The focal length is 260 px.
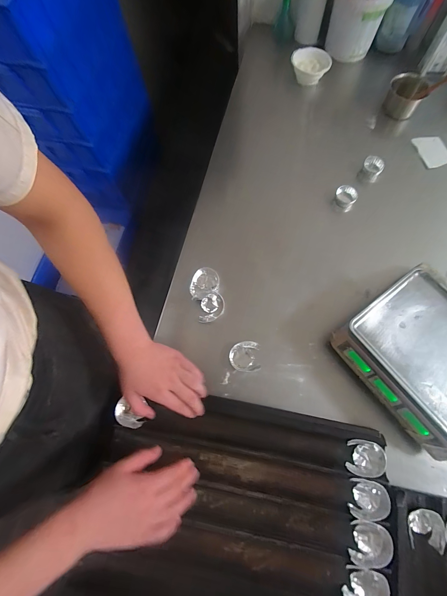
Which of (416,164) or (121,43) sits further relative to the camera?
(121,43)

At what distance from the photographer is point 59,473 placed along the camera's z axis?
1.994ft

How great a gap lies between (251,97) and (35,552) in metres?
1.731

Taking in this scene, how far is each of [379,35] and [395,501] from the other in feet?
5.188

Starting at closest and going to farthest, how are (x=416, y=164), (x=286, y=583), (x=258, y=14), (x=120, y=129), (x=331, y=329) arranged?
(x=286, y=583) → (x=331, y=329) → (x=416, y=164) → (x=258, y=14) → (x=120, y=129)

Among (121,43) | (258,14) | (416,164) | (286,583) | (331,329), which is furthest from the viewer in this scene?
(121,43)

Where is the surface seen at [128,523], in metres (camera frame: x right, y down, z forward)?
(-0.141, 0.336, 0.404)

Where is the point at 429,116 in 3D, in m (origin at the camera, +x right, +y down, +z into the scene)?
(0.783, -0.689, 0.936)

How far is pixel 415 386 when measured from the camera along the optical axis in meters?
0.510

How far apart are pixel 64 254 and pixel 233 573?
2.144 feet

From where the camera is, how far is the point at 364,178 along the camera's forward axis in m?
0.849

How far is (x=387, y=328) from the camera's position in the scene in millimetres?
555

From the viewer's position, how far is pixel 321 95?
1060mm

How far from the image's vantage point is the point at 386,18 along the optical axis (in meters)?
0.930

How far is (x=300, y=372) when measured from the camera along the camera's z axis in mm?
646

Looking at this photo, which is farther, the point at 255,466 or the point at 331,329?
the point at 331,329

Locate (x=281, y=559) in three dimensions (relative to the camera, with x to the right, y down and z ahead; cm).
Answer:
(11.7, 51.7, 52.0)

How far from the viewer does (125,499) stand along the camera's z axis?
40.9cm

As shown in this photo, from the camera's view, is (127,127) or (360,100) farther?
(127,127)

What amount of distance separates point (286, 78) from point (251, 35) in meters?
0.225

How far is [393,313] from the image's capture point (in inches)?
22.34

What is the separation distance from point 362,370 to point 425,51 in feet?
4.747

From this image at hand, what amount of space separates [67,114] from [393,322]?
1.395 metres
